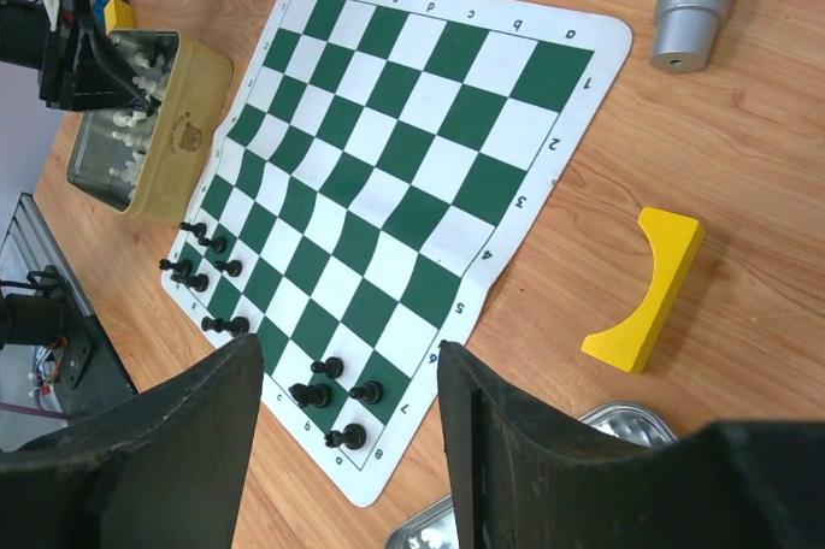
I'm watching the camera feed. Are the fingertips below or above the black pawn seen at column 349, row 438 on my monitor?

above

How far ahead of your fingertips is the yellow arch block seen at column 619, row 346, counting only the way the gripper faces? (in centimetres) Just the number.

5.0

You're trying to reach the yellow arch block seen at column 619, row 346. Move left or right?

right

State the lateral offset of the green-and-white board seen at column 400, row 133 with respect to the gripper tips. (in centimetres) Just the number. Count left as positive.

-2.8

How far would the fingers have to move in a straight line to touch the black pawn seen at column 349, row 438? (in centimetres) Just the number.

20.9

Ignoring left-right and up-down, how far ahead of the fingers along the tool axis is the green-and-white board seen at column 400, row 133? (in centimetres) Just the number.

23.7

